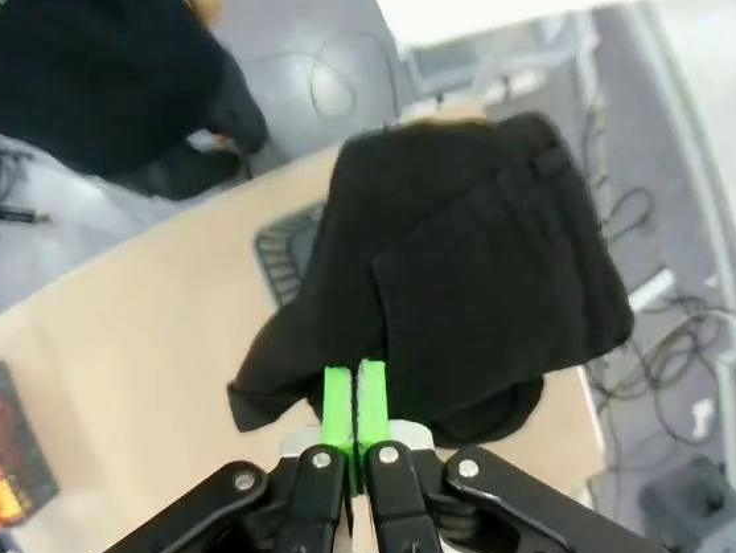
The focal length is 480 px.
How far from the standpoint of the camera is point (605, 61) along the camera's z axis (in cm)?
144.4

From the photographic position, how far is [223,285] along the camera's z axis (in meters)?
0.664

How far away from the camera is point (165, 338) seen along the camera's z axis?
677 mm

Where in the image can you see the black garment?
(461, 290)

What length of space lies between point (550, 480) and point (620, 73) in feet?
4.738

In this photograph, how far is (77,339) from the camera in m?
0.692

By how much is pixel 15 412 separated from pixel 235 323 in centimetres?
49.7

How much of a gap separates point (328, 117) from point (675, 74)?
1.265 m

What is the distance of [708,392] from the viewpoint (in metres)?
1.487

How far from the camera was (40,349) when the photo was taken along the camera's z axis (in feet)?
2.300

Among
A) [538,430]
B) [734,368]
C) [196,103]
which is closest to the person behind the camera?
[538,430]

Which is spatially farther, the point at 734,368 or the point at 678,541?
the point at 734,368

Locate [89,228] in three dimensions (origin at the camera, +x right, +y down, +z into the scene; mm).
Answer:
(-1060, -182, 1612)

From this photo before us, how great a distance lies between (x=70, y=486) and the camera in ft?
2.355

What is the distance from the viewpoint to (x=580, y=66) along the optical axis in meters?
1.447

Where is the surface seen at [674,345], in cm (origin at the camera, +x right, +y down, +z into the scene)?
(111.2, 25.4, 149.0)

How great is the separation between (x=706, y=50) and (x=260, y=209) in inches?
58.89

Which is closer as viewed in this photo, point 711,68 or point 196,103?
point 196,103
